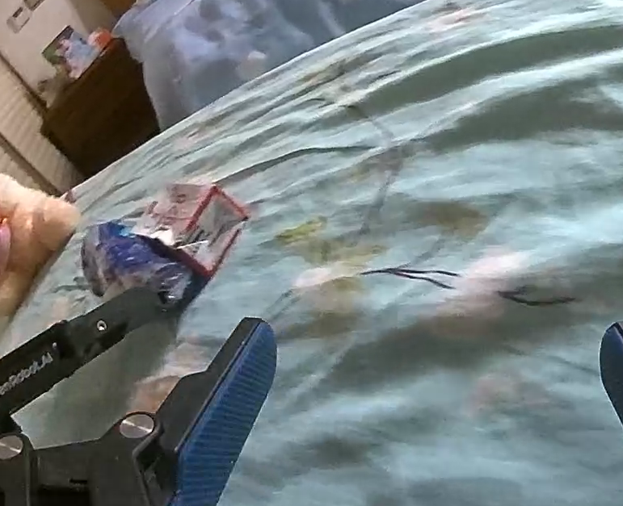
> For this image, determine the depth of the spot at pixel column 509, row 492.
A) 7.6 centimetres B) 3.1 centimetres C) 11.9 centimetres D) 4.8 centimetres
C) 11.9 centimetres
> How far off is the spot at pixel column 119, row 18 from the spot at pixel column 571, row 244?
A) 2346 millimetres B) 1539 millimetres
A) 2346 millimetres
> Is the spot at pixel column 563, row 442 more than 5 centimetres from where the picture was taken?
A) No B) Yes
B) Yes
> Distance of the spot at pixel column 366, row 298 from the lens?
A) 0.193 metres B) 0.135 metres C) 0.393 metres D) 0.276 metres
A) 0.193 metres
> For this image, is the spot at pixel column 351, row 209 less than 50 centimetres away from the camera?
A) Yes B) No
A) Yes
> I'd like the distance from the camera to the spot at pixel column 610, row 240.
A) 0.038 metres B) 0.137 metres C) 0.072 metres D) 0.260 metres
B) 0.137 metres
